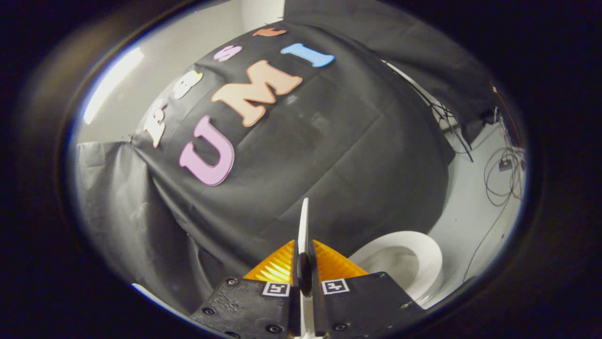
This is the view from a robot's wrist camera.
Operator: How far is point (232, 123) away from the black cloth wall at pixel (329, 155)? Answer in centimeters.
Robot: 44.6 cm
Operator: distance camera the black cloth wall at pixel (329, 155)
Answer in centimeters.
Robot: 54.5 cm
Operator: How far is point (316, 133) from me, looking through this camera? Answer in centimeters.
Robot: 55.1 cm
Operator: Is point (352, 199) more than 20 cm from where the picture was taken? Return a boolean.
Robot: true
